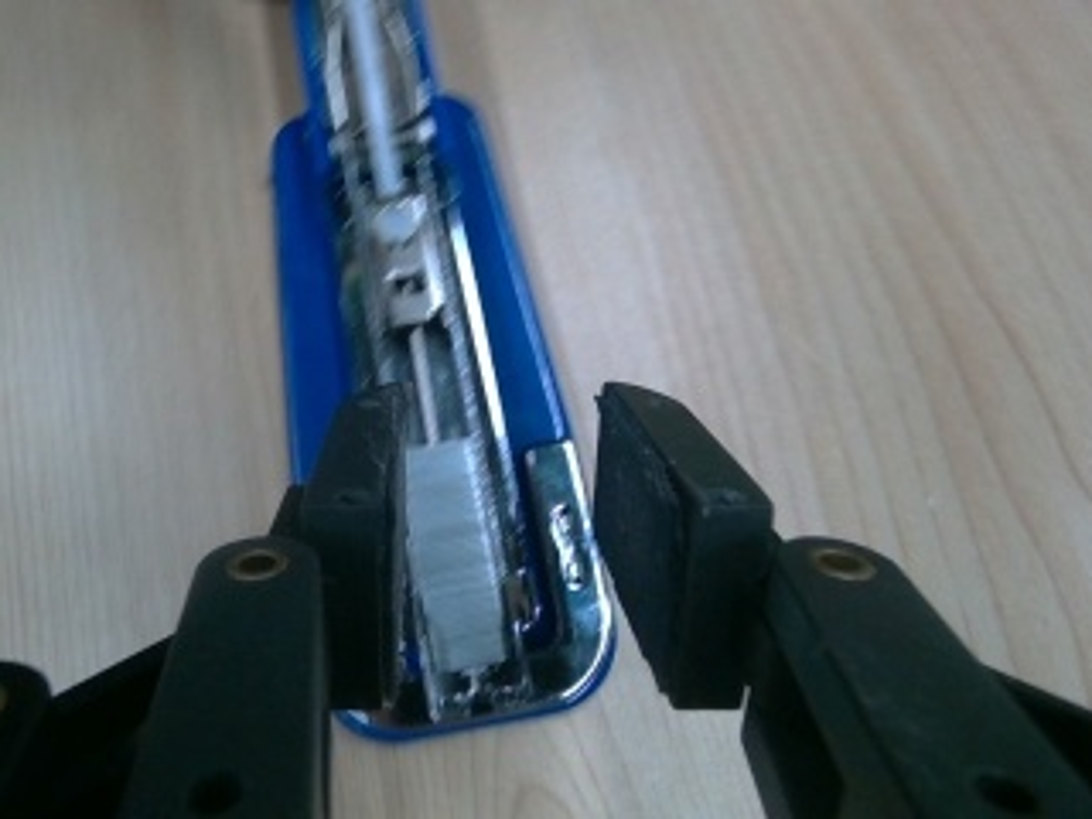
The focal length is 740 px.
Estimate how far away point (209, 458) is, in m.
0.156
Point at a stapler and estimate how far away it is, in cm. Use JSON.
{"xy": [407, 312], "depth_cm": 13.2}
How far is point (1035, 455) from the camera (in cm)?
15.7
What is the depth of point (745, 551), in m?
0.071
